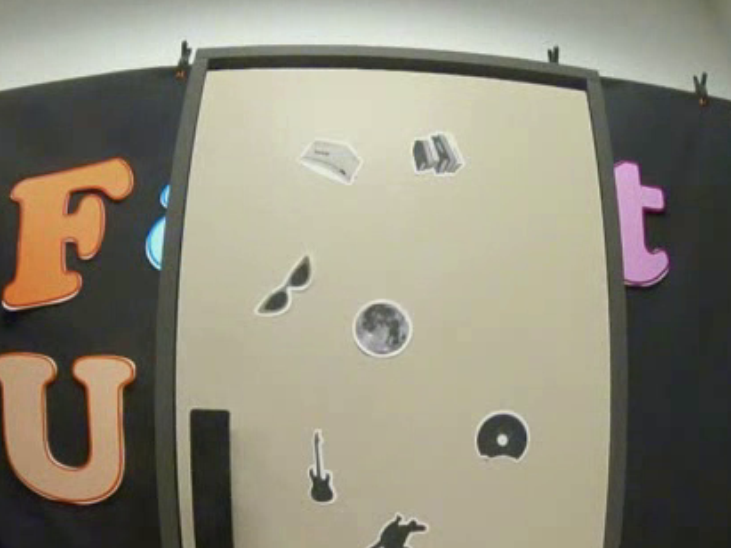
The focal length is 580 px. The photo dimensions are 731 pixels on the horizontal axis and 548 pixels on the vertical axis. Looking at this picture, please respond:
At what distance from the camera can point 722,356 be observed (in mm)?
1056

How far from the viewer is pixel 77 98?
1.24 metres

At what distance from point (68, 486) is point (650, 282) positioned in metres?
1.26

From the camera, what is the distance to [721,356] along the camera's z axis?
1.06m

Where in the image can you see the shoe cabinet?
(393, 415)

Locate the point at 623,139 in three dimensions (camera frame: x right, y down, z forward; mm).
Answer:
(581, -376, 1228)

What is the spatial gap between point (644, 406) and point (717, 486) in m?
0.27

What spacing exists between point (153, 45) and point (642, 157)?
1.31m

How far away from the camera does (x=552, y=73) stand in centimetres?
43.5

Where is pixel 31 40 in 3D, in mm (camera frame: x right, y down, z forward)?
(-995, -851, 1415)

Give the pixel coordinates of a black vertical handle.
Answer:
(210, 493)

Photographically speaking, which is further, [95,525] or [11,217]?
[11,217]

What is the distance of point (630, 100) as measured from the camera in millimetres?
1254

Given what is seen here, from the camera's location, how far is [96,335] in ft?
3.50

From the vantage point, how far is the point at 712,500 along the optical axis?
98.8cm

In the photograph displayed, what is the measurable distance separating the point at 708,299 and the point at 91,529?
1.39 metres

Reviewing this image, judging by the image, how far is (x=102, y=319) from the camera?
1.08 m
